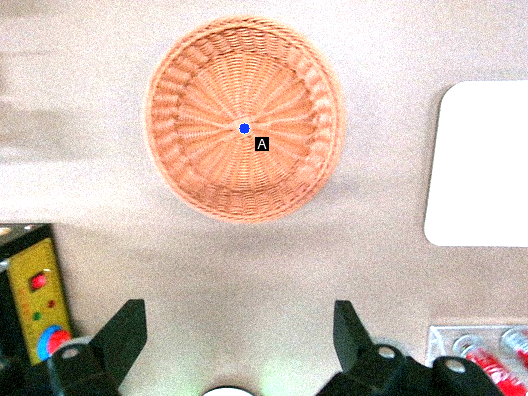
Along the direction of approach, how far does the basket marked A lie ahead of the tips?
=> 36.7 centimeters.
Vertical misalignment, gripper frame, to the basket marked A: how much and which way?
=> 11.0 centimeters up.
